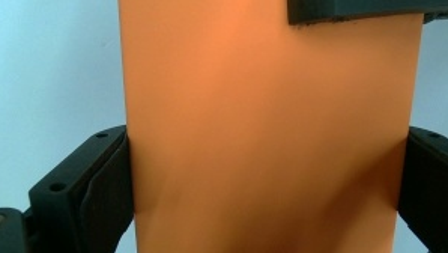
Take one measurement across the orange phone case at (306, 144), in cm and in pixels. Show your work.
True size ≈ 6.8 cm
Endpoints: (131, 144), (403, 144)
Size in the image = 403 - 131 = 272 px
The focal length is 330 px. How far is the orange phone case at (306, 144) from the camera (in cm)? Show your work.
Distance = focal length × true size / size in the image = 330 × 6.8 / 272 = 8.2 cm
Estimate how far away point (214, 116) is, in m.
0.079
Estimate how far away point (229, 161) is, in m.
0.082
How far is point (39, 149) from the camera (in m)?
0.198
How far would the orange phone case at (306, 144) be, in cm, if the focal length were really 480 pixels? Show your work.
Distance = focal length × true size / size in the image = 480 × 6.8 / 272 = 12.0 cm
